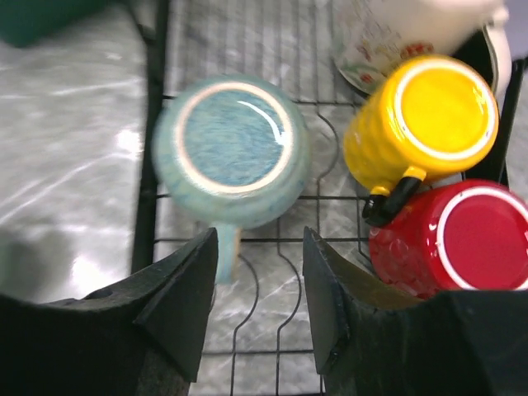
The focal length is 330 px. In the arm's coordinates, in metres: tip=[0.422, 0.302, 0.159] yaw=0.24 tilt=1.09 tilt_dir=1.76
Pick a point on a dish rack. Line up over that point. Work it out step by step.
Dish rack: at (275, 40)
Spot straight below the gripper: (251, 250)
Offset right in the image ≈ 0.022 m
Offset up in the image ≈ 0.212 m
Image right, in the arm's axes = (cos(yaw), sin(yaw)) = (cos(0.24), sin(0.24)) = (0.971, 0.238)
Image up, in the arm's axes = (-sin(yaw), cos(yaw)) = (-0.238, 0.971)
Move = offset right · image right + offset up · image up = 0.022 · (0.971, 0.238) + 0.212 · (-0.238, 0.971) = (-0.029, 0.211) m
Target = tip + move = (0.422, 0.302) + (-0.029, 0.211) = (0.393, 0.513) m
Length of the move = √((-0.029)² + 0.211²) = 0.213 m
Lined up to begin with (within 0.02 m)? 0.213 ≥ 0.02, so no
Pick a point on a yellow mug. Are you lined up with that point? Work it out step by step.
Yellow mug: at (427, 125)
Spot straight below the gripper: (251, 250)
Offset right in the image ≈ 0.111 m
Offset up in the image ≈ 0.076 m
Image right, in the arm's axes = (cos(yaw), sin(yaw)) = (cos(0.24), sin(0.24)) = (0.971, 0.238)
Image up, in the arm's axes = (-sin(yaw), cos(yaw)) = (-0.238, 0.971)
Move = offset right · image right + offset up · image up = 0.111 · (0.971, 0.238) + 0.076 · (-0.238, 0.971) = (0.090, 0.100) m
Target = tip + move = (0.422, 0.302) + (0.090, 0.100) = (0.512, 0.402) m
Length of the move = √(0.090² + 0.100²) = 0.135 m
Lined up (within 0.02 m)? 0.135 ≥ 0.02, so no
